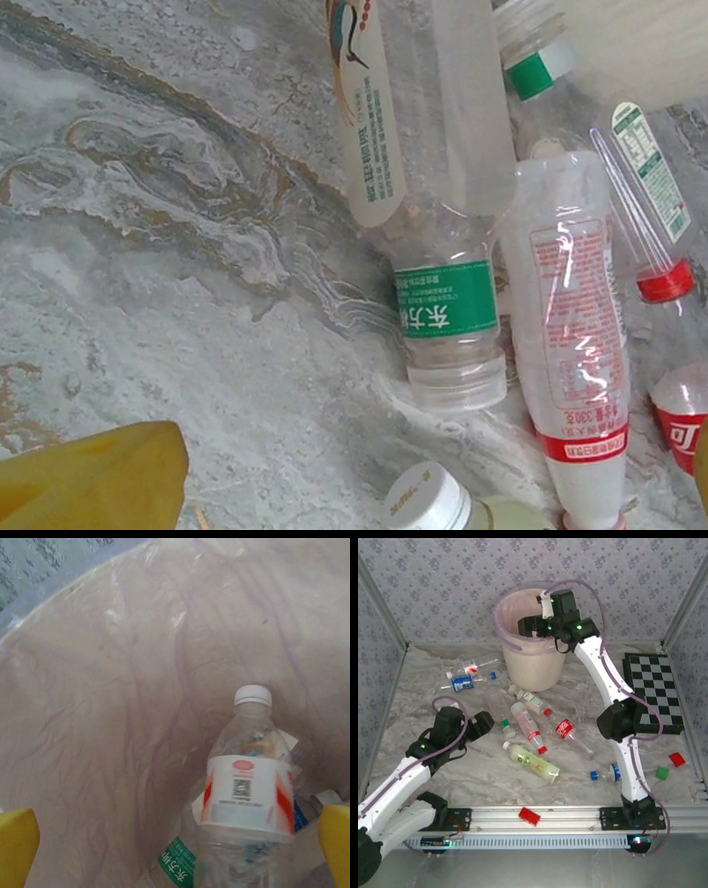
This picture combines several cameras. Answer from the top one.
Is the bottles at (571, 312) positioned less than 10 centimetres from the arm's fingertips? Write 1 for yes and 0 for no.

0

